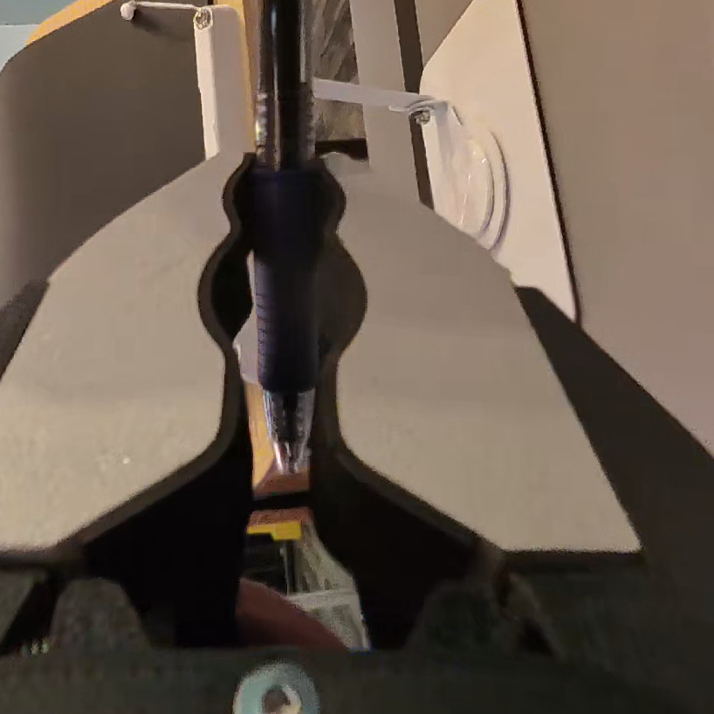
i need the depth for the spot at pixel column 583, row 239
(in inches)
I'd say 14.1 in.

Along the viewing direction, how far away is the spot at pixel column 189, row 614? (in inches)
That's 3.6 in.

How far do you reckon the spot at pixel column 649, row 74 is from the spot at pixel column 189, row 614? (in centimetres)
Best guess: 28.7 cm.

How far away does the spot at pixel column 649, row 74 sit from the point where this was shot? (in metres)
Roughly 0.290 m.

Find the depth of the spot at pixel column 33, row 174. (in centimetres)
Close to 48.2 cm.

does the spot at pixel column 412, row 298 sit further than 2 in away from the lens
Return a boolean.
true

